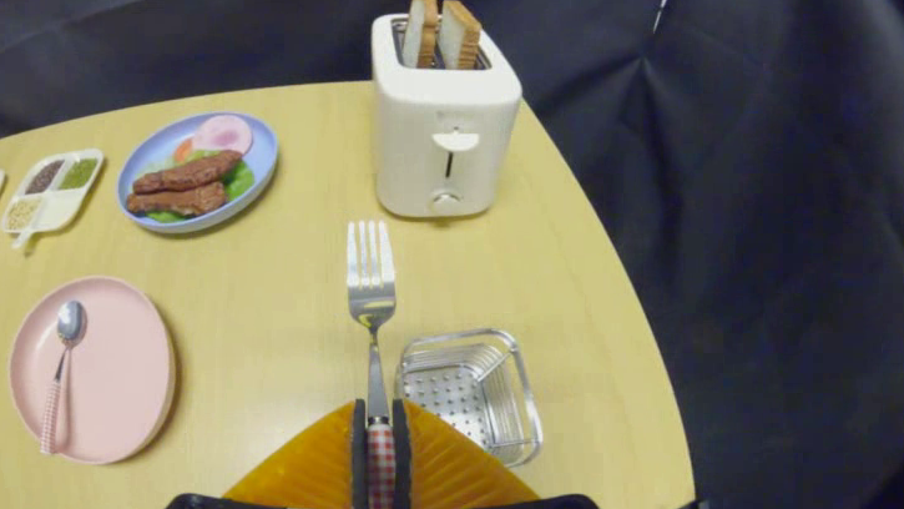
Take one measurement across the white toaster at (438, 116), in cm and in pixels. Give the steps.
True size ≈ 11.7 cm
Opposite edges: (374, 116), (515, 116)
Apparent size = 515 - 374 = 141 px
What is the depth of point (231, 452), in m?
0.244
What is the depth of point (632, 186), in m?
0.786
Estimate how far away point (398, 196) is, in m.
0.392
